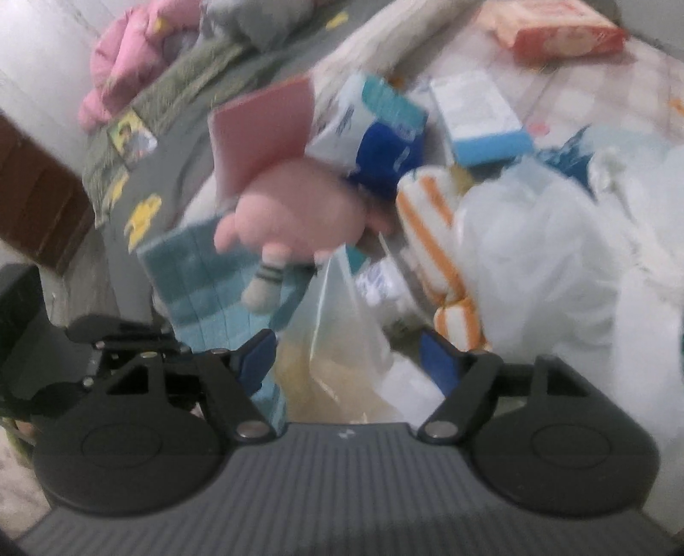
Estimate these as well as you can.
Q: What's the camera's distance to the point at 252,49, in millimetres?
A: 521 millimetres
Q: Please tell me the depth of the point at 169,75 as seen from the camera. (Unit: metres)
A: 0.508 metres
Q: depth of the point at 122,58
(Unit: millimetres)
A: 700 millimetres
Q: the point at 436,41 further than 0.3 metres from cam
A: yes
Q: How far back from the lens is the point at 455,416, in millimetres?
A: 61 millimetres
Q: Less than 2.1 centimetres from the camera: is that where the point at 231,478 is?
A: no
